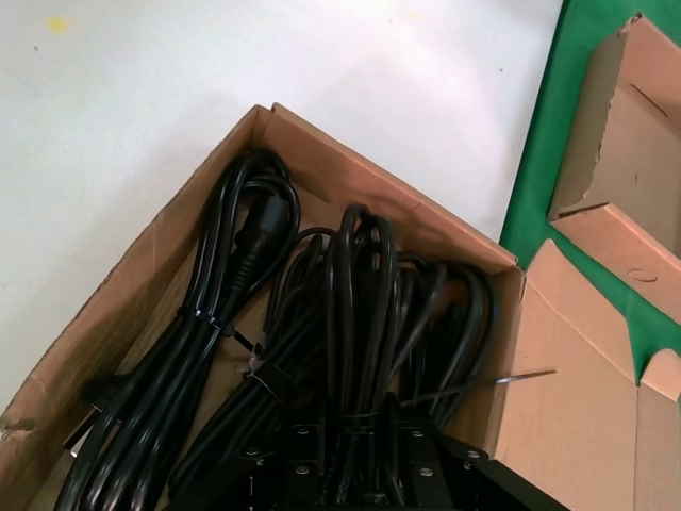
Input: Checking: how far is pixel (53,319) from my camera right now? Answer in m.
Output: Estimated at 0.208 m.
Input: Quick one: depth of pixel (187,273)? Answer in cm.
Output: It's roughly 23.7 cm from the lens.
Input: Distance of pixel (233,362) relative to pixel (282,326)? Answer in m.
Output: It comes to 0.036 m.
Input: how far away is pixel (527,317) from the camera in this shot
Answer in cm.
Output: That's 26.0 cm.
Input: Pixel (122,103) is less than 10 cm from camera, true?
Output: no
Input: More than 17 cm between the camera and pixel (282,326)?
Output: yes
